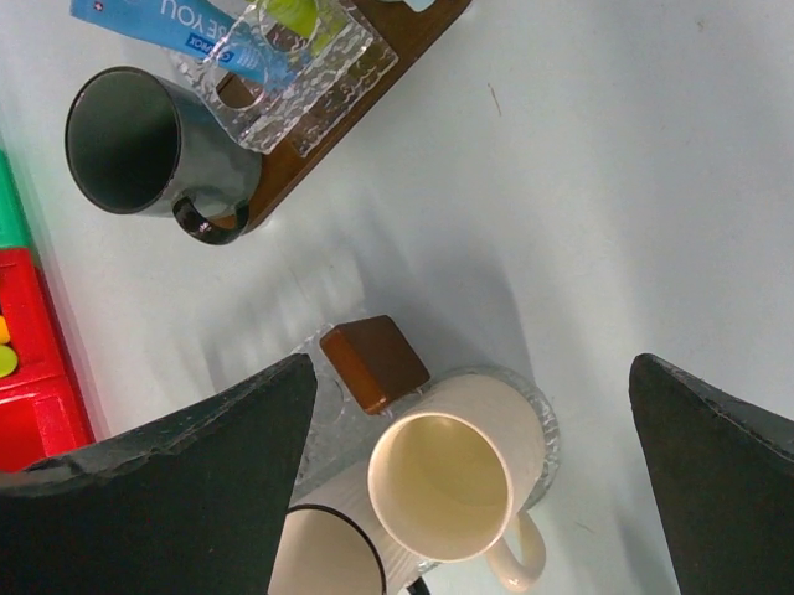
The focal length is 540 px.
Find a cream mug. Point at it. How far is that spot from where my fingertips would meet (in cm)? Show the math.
Where the fingertips would meet: pixel (470, 361), depth ≈ 14.9 cm
Cream mug: pixel (458, 453), depth ≈ 39.4 cm
Ahead = object depth − fingertip depth = 39.4 − 14.9 = 24.5 cm
Right of the fingertips ≈ -0.9 cm
Down from the fingertips ≈ 9.6 cm
Straight-line distance = √(ahead² + right² + down²) = √(24.5² + (-0.9)² + 9.6²) = 26.3 cm
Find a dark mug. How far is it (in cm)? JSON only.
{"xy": [129, 145], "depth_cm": 36.9}
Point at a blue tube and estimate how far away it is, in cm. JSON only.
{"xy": [184, 25], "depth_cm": 29.3}
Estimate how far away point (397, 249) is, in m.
0.401
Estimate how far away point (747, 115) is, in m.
0.330
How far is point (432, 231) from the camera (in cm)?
39.2
